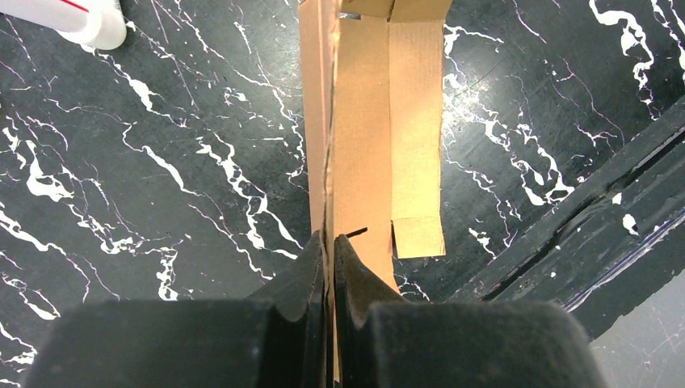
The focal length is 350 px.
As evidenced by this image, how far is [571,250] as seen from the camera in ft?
1.174

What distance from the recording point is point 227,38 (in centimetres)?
29.1

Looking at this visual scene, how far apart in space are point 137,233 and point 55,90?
0.139 meters

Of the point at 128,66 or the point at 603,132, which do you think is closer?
the point at 128,66

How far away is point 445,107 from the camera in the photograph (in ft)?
1.029

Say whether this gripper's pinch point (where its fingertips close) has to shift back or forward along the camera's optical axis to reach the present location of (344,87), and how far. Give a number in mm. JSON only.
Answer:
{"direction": "forward", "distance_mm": 140}

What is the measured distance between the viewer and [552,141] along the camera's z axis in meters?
0.326

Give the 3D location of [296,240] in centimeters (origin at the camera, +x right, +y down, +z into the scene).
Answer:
(-3.8, 4.1, 33.7)

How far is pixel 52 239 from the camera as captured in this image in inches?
12.77

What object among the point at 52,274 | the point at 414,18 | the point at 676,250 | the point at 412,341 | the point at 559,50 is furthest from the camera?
the point at 676,250

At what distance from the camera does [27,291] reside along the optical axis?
335 millimetres

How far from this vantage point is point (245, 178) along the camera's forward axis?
0.320 m

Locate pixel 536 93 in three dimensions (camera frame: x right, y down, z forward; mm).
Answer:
(183, -94, 315)

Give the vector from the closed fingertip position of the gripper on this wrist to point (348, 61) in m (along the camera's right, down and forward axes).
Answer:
(0.013, -0.128, 0.133)

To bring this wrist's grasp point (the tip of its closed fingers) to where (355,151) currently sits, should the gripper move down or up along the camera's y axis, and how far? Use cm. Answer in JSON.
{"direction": "up", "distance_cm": 5.8}

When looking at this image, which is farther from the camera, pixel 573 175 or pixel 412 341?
pixel 573 175

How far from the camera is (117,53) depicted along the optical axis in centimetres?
28.9

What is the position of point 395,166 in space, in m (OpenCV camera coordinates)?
(0.055, -0.029, 0.324)

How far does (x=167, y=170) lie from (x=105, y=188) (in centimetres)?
6.0

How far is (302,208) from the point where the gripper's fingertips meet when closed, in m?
0.183

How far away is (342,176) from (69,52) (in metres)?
0.250

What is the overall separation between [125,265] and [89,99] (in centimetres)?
15.4

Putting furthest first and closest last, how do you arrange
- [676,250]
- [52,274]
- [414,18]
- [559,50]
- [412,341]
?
[676,250] → [52,274] → [559,50] → [414,18] → [412,341]

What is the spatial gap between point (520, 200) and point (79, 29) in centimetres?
38.8

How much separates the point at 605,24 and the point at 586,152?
0.368 ft

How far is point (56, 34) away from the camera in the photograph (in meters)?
0.283
